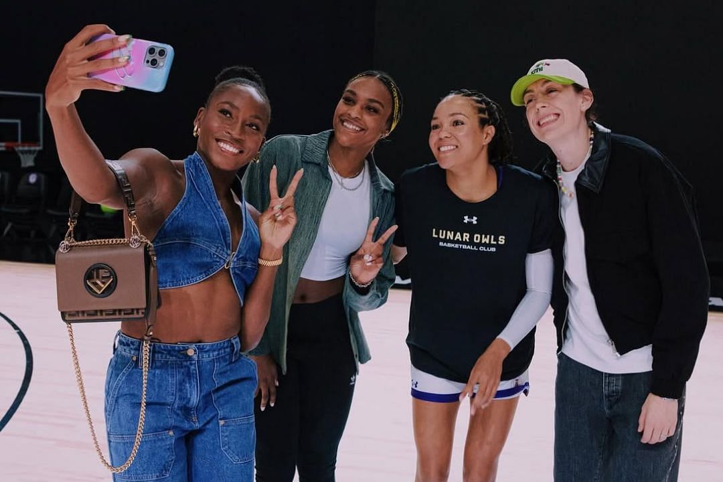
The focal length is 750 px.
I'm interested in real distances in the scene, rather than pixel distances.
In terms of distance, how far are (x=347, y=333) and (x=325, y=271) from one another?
0.23 meters

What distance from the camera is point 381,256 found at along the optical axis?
7.99 ft

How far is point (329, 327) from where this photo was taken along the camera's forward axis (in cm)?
251

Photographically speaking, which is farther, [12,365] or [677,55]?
[677,55]

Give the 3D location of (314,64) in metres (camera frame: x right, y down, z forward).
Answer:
(-0.61, -2.26, 9.63)

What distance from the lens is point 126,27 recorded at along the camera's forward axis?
1014cm

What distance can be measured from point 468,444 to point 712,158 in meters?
7.24

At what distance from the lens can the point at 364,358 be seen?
8.63 feet

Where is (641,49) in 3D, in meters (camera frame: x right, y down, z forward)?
(3.12, -2.13, 8.36)

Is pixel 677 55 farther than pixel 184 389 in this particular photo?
Yes

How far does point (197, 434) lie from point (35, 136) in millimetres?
10295

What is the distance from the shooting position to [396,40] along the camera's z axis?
8.84 meters

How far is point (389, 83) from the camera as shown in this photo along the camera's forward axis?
2.56 metres

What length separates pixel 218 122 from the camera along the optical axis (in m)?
1.98

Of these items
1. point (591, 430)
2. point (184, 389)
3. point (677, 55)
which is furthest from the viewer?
point (677, 55)

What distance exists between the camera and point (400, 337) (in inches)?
238

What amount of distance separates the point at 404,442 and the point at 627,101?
19.3 ft

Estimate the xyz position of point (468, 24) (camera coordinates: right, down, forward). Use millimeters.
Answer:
(1232, -2498, 8656)

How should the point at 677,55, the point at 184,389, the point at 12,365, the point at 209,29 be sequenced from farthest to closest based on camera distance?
1. the point at 209,29
2. the point at 677,55
3. the point at 12,365
4. the point at 184,389

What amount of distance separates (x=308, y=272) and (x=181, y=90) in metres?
8.24

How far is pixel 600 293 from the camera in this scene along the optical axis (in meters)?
2.06

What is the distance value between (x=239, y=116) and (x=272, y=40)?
809 centimetres

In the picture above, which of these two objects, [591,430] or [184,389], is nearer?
[184,389]
